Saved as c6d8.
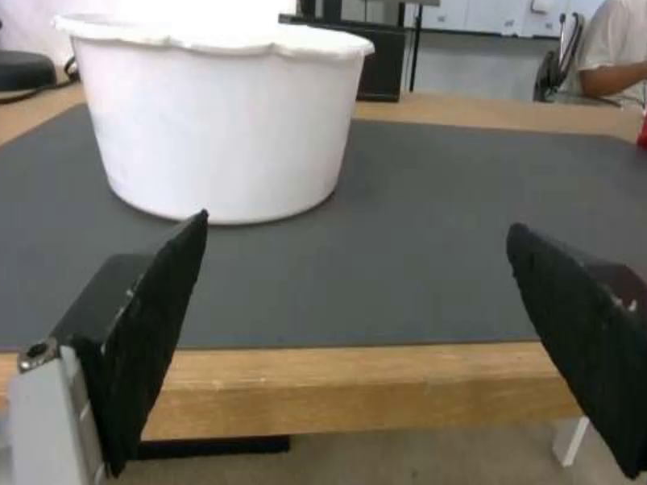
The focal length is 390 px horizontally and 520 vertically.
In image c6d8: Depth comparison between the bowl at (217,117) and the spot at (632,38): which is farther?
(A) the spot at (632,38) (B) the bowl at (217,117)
A
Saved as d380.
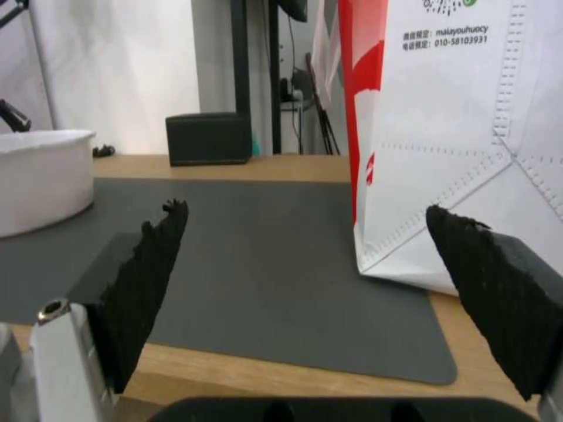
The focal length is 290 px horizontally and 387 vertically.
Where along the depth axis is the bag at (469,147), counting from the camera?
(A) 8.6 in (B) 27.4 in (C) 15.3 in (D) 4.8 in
A
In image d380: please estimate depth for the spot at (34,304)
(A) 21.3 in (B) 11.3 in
B
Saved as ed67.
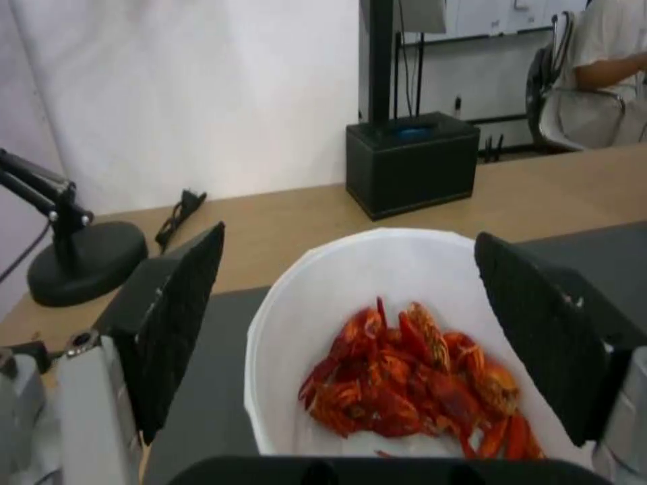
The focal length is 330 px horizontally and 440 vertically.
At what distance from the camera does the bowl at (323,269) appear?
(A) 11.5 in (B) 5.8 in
A
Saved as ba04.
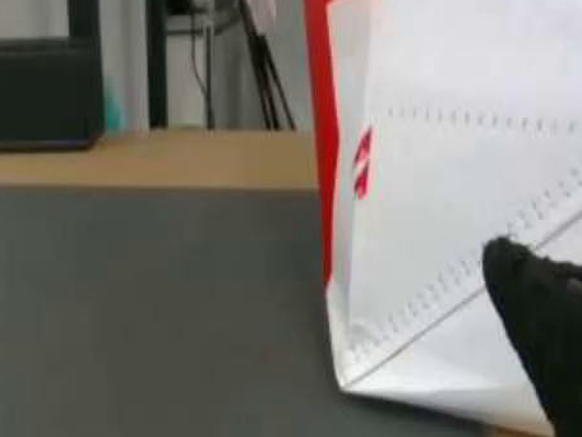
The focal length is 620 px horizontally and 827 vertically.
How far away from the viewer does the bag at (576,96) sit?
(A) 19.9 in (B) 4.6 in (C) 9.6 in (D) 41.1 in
C
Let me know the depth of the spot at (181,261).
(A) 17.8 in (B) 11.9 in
A
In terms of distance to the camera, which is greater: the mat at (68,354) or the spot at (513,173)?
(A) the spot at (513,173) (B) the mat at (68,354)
B
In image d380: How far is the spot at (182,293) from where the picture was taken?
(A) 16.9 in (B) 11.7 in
B
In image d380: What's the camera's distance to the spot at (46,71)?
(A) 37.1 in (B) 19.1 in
A
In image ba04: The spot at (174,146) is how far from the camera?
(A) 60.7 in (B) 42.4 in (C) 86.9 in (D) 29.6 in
D
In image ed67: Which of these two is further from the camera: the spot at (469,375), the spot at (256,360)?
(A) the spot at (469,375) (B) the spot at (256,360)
A
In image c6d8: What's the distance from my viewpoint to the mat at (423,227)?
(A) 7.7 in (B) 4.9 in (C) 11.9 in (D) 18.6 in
C
